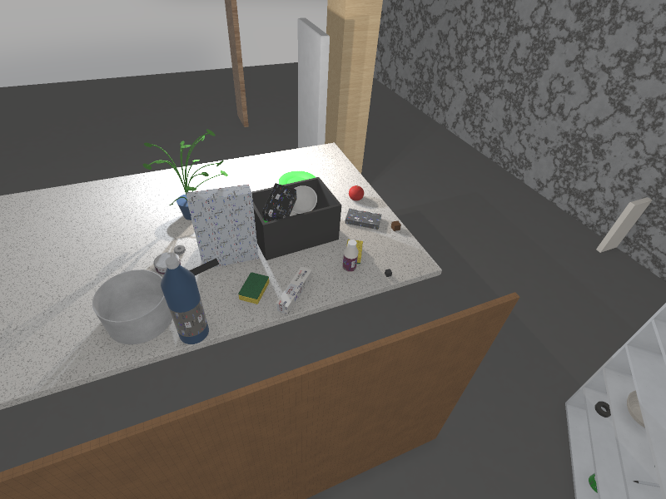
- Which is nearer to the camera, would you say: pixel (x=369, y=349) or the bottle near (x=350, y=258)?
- Pixel (x=369, y=349)
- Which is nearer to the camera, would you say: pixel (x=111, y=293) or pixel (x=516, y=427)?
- Pixel (x=111, y=293)
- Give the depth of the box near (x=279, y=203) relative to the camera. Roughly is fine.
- Around 1.4 m
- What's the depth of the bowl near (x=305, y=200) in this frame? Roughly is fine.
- Around 1.5 m
